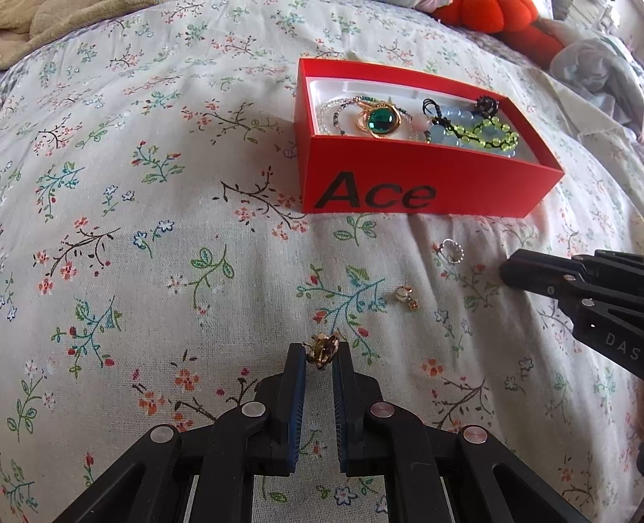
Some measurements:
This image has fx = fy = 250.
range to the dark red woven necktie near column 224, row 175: not in view
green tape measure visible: no
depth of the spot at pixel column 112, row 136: 16.9cm
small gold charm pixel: column 406, row 297
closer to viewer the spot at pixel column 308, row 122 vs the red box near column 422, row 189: the spot at pixel column 308, row 122
